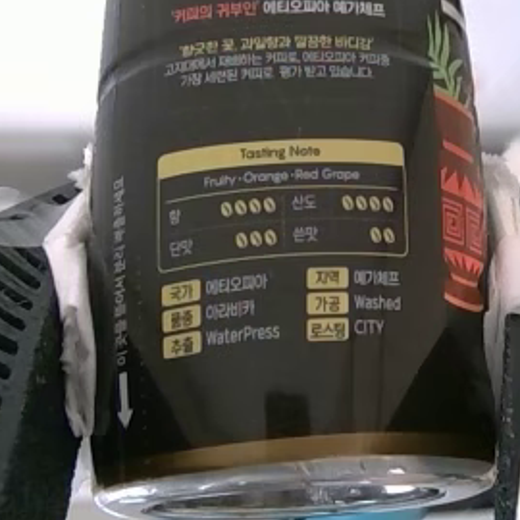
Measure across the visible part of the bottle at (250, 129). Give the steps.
Real span: about 5.2 cm
Edges: (97, 131), (477, 127)
Span in pixels = sqrt((477 - 97)^2 + (131 - 127)^2) = 380 px
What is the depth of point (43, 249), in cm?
9.7
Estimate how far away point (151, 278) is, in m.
0.092
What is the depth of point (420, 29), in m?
0.103
